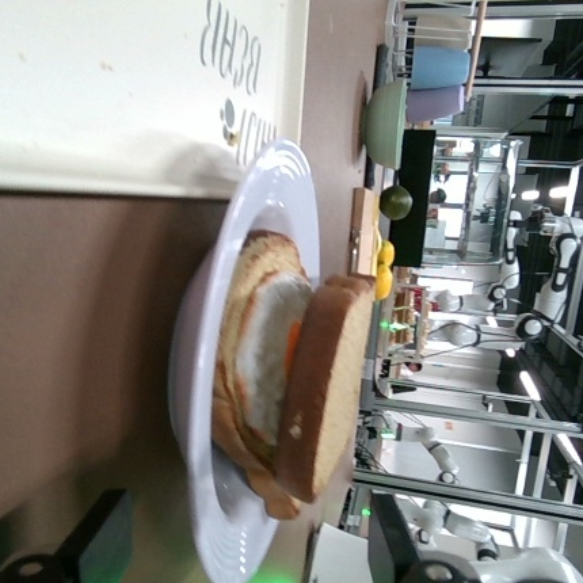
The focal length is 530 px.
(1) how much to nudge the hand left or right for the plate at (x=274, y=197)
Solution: Best guess: 0.6 cm right.
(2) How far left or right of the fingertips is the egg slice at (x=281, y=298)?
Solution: That's 0.9 cm right.
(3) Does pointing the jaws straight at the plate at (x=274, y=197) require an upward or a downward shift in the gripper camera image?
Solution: It's up.
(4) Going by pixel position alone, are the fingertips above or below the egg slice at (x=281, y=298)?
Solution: The fingertips appear below the egg slice at (x=281, y=298) in the image.
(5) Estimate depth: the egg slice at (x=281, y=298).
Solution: The camera is 26.5 cm from the egg slice at (x=281, y=298).
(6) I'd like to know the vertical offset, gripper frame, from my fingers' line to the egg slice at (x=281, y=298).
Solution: Around 6.9 cm up, I think.
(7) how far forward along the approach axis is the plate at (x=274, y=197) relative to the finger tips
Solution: Something like 10.0 cm.
